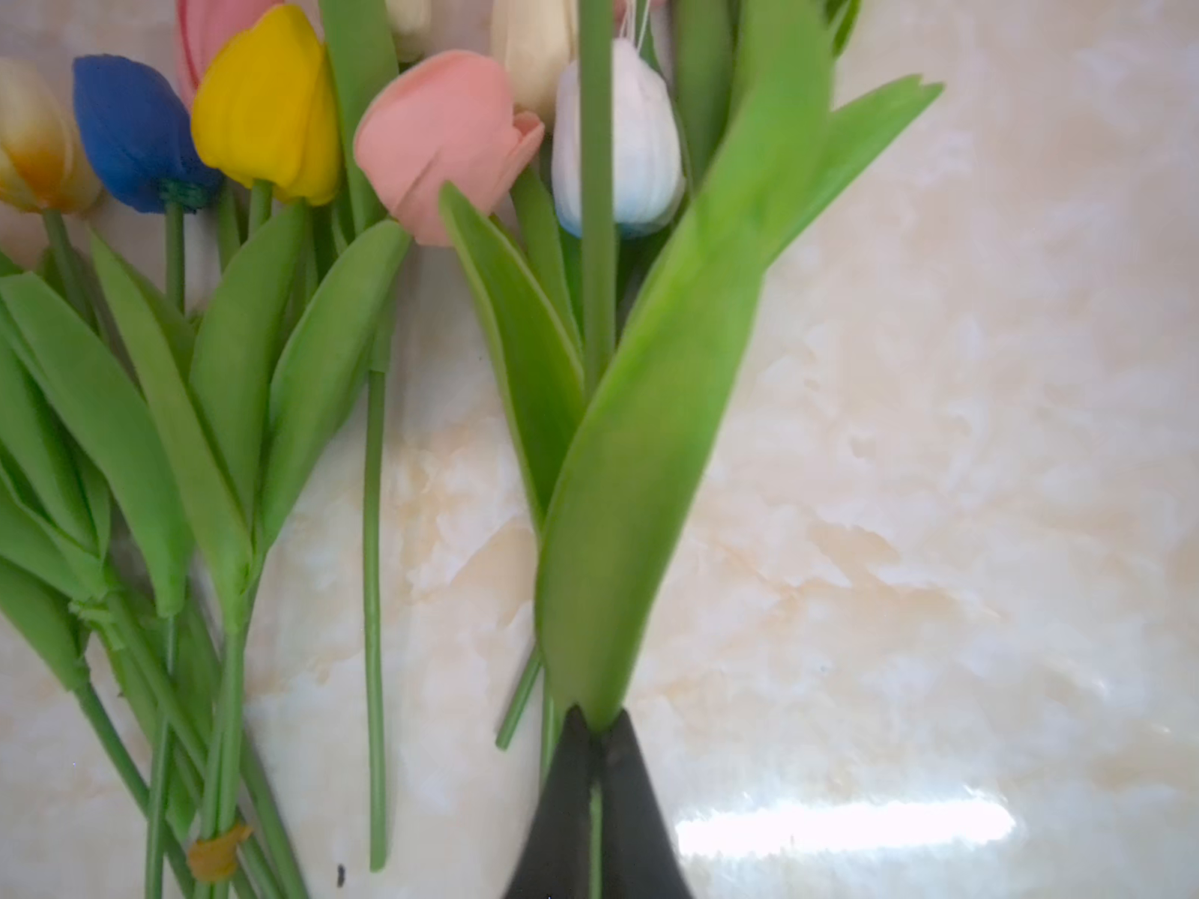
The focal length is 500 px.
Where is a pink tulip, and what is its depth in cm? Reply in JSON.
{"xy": [440, 129], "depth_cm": 11.7}
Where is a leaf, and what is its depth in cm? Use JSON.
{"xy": [324, 353], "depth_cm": 13.6}
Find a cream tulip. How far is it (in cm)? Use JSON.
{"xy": [10, 126], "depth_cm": 15.7}
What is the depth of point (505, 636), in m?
0.174
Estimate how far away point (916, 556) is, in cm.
16.2
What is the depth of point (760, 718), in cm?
16.7
